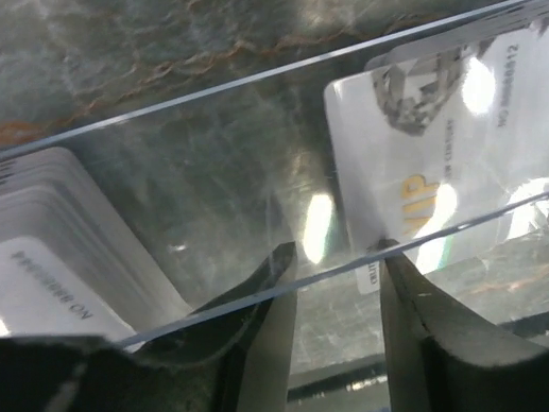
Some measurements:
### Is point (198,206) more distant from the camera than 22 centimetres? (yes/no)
no

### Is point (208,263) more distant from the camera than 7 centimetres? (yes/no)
yes

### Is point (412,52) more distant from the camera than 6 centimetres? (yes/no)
yes

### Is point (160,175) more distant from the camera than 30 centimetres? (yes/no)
no

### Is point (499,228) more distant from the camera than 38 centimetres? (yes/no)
no

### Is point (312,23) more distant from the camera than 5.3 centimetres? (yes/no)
yes

